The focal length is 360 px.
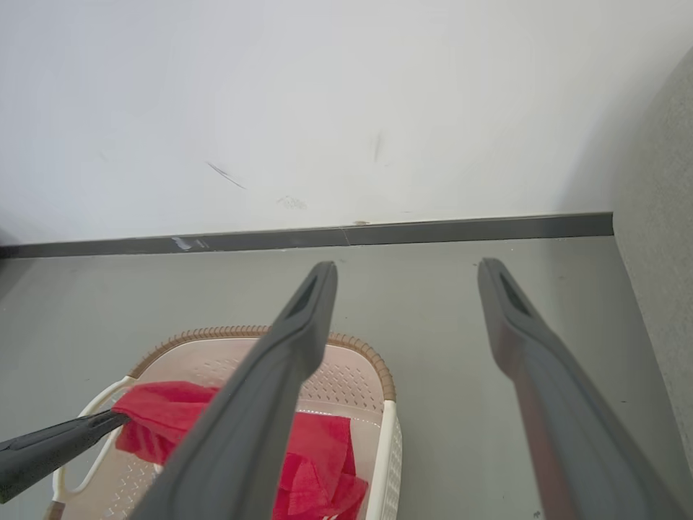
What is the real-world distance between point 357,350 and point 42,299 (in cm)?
79.8

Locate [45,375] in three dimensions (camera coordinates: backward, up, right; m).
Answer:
(-0.642, -0.196, -0.508)

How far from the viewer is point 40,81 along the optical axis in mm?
500

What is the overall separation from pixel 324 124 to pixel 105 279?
60.2cm

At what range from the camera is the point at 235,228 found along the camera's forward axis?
660 mm

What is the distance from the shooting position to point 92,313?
71.4 centimetres

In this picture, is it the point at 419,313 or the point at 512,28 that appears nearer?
the point at 512,28

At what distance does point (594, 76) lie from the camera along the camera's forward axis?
31.6 cm

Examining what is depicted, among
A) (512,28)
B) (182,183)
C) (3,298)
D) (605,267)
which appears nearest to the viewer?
(512,28)

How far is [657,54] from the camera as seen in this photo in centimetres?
28.4

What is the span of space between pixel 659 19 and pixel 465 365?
0.39m

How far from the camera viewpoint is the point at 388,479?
0.821 ft

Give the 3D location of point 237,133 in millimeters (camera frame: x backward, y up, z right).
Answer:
(-490, 170, -143)

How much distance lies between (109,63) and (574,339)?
2.143 feet

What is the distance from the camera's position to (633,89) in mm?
314

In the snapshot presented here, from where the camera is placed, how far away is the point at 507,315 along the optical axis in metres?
0.08

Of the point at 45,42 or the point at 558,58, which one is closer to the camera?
the point at 558,58

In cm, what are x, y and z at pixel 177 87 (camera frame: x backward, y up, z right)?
(-45.7, 21.4, -20.7)

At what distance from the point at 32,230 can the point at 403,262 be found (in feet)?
2.70

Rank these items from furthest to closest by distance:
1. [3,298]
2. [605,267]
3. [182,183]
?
[3,298]
[182,183]
[605,267]

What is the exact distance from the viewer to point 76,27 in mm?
422

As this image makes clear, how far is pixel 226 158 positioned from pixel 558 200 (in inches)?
18.37

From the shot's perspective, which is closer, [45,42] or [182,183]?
[45,42]
